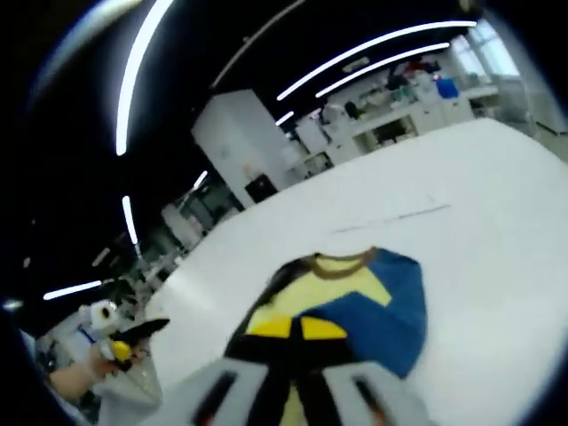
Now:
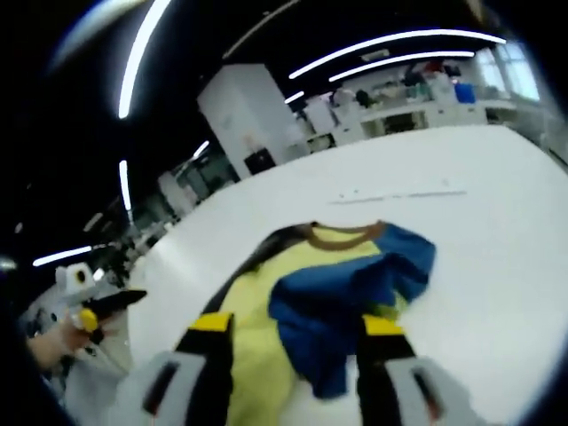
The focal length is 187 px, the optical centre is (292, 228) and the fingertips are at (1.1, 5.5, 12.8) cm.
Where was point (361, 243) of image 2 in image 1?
[358, 269]
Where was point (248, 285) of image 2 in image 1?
[268, 315]
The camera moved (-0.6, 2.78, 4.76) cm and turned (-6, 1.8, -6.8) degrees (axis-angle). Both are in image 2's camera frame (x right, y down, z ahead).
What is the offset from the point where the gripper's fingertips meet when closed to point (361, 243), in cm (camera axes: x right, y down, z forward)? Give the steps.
In image 1: (358, 269)
Lens distortion: small
Corrected for the turn = (358, 269) rotated by (6, -1.8, 6.8) degrees = (346, 256)
Disparity in x = 346 - 361 = -15 px
Pixels from centre = 346 - 292 = 54 px
Depth = (focal length * move right - pixels from centre * move ahead) / disparity = (187 * (-0.6) - 54 * 4.76) / (-15) = (-112.2 - 257.04) / (-15) = -369.24 / (-15) = 24.6 cm
Right of the camera ≈ 9.6 cm
Down from the camera ≈ 2.1 cm
Offset = (right, down, depth) - fingertips = (9.6, 2.1, 24.6) - (1.1, 5.5, 12.8) = (8.5, -3.4, 11.8) cm
Is that point where the fingertips would close? no
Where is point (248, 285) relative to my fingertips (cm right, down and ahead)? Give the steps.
In image 1: (268, 315)
Lens distortion: small
Corrected for the turn = (268, 315) rotated by (6, -1.8, 6.8) degrees = (254, 289)
Disparity in x = 254 - 248 = 6 px, too small to triangulate
Estimated depth ≈ 26.4 cm
Right of the camera ≈ -6.5 cm
Down from the camera ≈ 8.5 cm
Offset = (right, down, depth) - fingertips = (-6.5, 8.5, 26.4) - (1.1, 5.5, 12.8) = (-7.6, 3.0, 13.6) cm
Is that point where the fingertips would close? no
